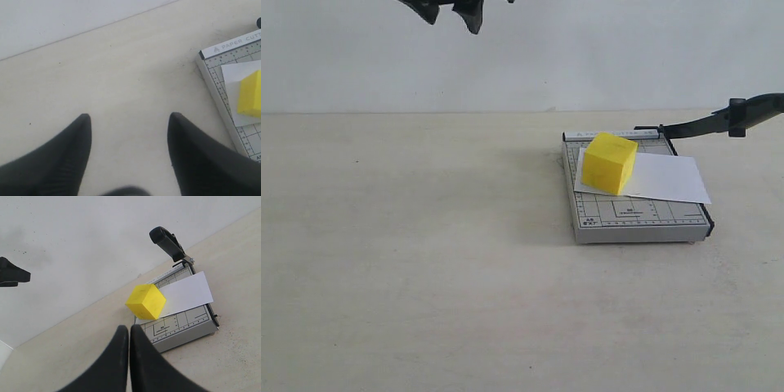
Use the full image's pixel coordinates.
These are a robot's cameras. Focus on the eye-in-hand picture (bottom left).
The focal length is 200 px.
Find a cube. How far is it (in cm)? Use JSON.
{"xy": [146, 302], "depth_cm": 44.2}
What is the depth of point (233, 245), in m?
0.540
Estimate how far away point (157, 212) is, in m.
0.612
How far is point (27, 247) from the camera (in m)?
0.704
